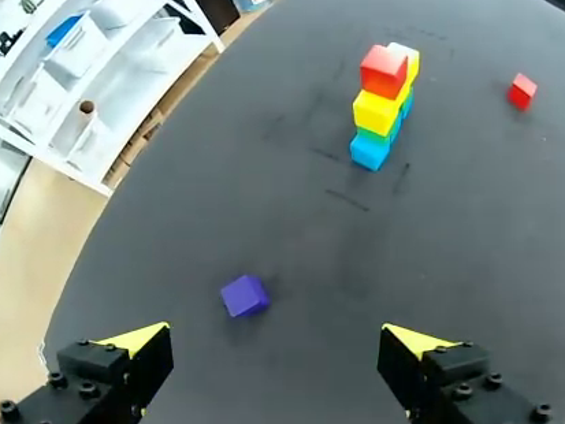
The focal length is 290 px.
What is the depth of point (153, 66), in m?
1.402
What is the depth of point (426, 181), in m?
0.262
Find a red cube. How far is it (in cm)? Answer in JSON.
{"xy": [385, 66], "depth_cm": 17.9}
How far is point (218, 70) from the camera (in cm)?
41.0
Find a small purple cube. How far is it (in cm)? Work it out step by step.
Position in the image: (244, 296)
Opposite edges: (237, 280), (251, 312)
Span in the image = sqrt((251 - 237)^2 + (312 - 280)^2) = 35 px
Real span: about 3.3 cm
Depth = focal length * real span / span in the image = 290 * 3.3 / 35 = 27.3 cm
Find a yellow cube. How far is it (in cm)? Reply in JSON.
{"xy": [375, 114], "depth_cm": 20.6}
